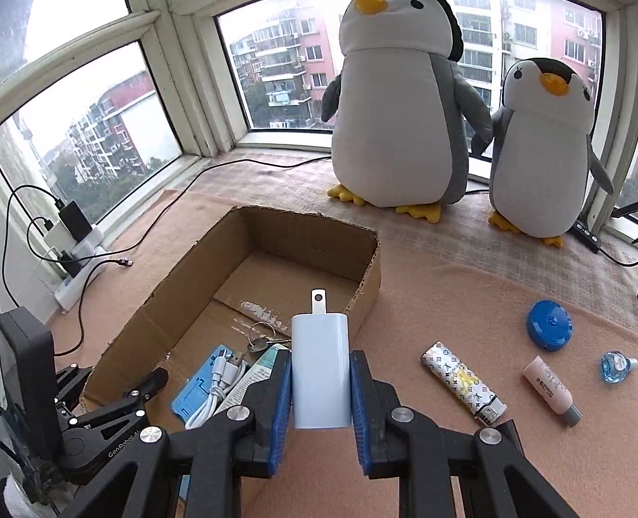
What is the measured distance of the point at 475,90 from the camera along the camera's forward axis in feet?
0.802

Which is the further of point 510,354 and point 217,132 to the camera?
point 217,132

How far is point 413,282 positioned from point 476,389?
0.399ft

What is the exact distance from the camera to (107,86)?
37.8 centimetres

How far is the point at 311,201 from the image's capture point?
1.304 ft

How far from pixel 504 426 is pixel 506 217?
0.788 feet

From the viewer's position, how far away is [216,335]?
262 mm

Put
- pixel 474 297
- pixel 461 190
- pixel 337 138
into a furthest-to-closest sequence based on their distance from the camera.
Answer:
pixel 337 138 > pixel 461 190 > pixel 474 297

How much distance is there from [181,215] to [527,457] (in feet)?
1.767

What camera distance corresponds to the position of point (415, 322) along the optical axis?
24.1 cm

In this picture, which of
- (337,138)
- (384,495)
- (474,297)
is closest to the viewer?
(384,495)

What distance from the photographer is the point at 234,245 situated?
30.7 centimetres

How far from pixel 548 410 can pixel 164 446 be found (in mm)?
259

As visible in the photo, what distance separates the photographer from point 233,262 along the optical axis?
12.29 inches

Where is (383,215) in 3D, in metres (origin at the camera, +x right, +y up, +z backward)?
(0.080, 0.054, -0.352)

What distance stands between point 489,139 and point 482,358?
0.725ft

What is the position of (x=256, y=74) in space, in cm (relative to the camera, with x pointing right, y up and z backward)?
(-12.3, 37.0, -48.4)

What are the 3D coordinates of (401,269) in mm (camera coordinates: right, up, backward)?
(83, -10, -286)

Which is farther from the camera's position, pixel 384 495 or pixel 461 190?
pixel 461 190

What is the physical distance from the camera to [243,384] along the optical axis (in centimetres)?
19.3

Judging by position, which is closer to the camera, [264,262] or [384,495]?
[384,495]

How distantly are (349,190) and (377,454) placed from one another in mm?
340

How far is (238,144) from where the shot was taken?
58.9cm
